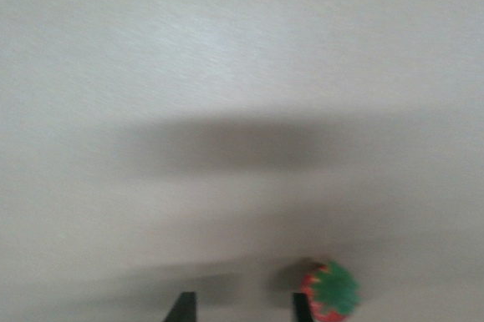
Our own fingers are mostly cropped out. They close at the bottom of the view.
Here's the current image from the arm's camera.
Input: What is the lateral distance, with direction, from the gripper tips to the small red strawberry?
A. left 4.7 centimetres
B. right 4.7 centimetres
Output: B
Input: The small red strawberry relative to the end effector axis, up/down, as seen from the wrist camera?
Output: up 0.6 centimetres
Input: What is the depth gap between the gripper fingertips and the small red strawberry, along the approach direction only?
A. 2.6 centimetres
B. 5.0 centimetres
C. 1.4 centimetres
Output: C
